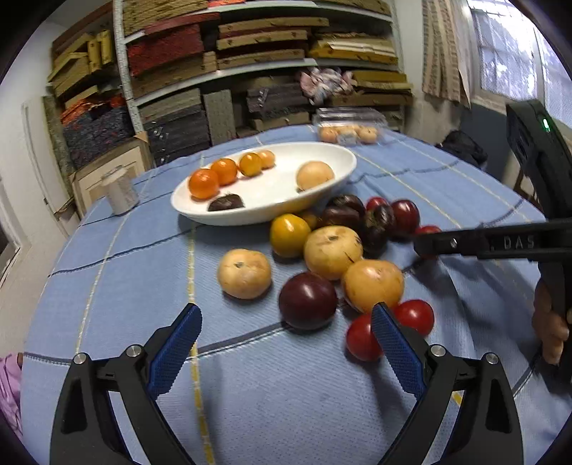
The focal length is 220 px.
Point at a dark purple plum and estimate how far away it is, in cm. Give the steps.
Pixel: (307, 300)
Opposite edges: (295, 328), (320, 277)
Span in pixels = √((320 − 295)² + (328 − 277)²) = 57 px
Actual span ≈ 3.7 cm
Depth = focal length × actual span ÷ span in pixels = 220 × 3.7 ÷ 57 = 14.3 cm
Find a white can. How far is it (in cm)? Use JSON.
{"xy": [120, 191], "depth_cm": 32.5}
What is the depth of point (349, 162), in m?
0.27
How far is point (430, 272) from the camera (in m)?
0.17
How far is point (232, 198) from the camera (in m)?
0.23
